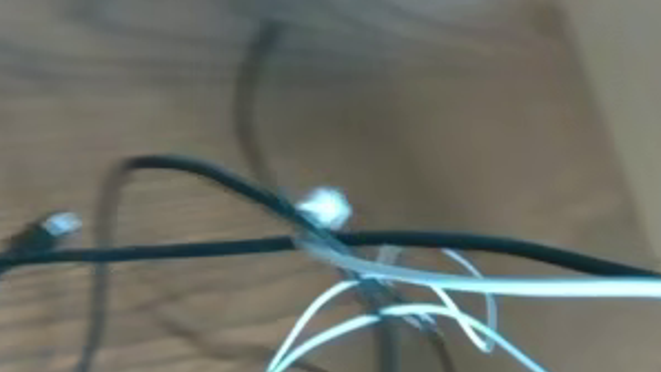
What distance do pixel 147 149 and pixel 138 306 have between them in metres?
0.104

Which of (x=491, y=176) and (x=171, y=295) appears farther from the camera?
(x=491, y=176)

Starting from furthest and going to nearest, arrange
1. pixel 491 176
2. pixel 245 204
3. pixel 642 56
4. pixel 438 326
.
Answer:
pixel 642 56, pixel 491 176, pixel 438 326, pixel 245 204

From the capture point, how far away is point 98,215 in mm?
418

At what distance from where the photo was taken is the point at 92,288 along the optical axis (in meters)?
0.400

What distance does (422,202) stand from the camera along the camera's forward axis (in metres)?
0.641

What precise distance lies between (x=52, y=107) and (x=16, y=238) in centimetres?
8.6

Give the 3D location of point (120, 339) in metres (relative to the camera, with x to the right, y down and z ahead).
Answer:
(-0.122, 0.089, 0.402)

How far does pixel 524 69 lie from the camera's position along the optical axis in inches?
33.38

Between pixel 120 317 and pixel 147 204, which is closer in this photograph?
pixel 120 317

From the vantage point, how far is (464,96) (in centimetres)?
74.1

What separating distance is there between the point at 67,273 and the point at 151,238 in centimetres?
6.2

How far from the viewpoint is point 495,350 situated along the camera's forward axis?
0.645m

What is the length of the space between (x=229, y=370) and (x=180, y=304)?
0.175ft

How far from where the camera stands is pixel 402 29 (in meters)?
0.702

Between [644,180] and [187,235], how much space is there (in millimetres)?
656

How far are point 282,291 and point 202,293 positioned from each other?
0.217ft

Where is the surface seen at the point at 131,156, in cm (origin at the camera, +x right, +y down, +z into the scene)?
(-12.6, -1.9, 44.9)

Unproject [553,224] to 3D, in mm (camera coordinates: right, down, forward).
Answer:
(233, 43, 783)

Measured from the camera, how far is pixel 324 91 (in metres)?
0.598

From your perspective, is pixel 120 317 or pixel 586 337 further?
pixel 586 337

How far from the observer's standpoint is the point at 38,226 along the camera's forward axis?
0.390m

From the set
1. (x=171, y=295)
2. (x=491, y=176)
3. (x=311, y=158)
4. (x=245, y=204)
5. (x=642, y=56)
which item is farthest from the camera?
(x=642, y=56)
